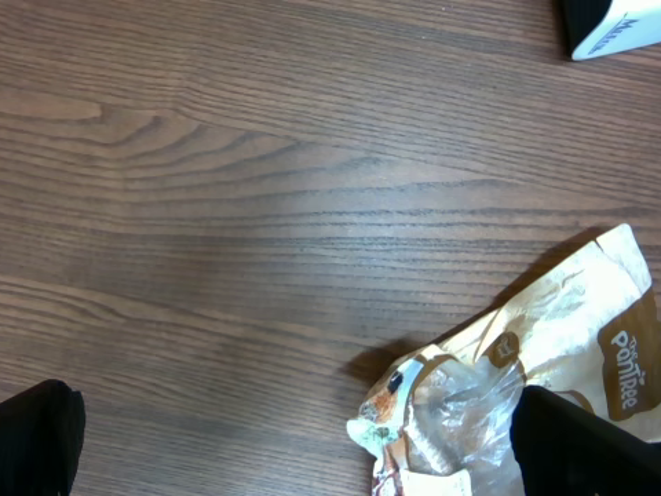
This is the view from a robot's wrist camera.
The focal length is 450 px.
Estimate how far from the lens the spot at pixel (x=562, y=363) is. In cm, please. Round it.
=> 30 cm.
Depth of the spot at pixel (x=514, y=404) from the viewer, in cm? Round it.
=> 28 cm.
Distance from camera to the spot at pixel (x=112, y=172): does it exceed 18 cm?
=> Yep.
